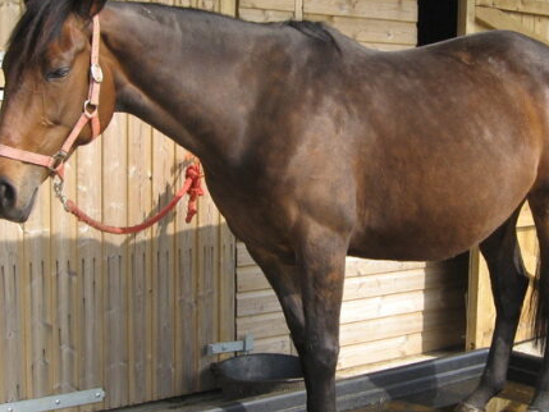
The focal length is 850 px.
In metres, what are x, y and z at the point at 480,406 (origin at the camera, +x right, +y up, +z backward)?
(0.88, -0.85, -3.56)

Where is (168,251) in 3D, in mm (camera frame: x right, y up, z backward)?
(-468, -202, -3812)

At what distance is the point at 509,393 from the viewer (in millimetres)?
3910

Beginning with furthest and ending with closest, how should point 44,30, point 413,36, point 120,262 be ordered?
point 413,36 > point 120,262 > point 44,30

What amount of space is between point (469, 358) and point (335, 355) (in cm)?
137

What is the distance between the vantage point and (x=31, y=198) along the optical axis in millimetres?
2506

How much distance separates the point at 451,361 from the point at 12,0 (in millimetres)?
2466

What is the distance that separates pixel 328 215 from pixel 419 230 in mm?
460

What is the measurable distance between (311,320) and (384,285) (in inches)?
69.0

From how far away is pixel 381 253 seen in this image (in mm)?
3158

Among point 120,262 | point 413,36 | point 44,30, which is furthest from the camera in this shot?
point 413,36

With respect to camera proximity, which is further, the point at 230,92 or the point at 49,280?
the point at 49,280

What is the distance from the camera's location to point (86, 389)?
3.64m

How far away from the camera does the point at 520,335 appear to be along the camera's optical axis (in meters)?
5.02

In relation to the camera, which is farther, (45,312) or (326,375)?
(45,312)

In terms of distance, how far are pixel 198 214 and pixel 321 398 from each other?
4.18ft

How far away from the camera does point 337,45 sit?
10.0 ft

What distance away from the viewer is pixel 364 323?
4.46 metres

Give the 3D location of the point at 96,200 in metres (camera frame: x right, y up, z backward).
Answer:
(-0.74, 0.02, -3.61)

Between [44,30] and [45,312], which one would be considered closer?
[44,30]

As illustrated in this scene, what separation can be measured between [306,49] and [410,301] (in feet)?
6.90

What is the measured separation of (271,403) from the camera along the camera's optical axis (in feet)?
11.2

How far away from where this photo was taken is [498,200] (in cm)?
322
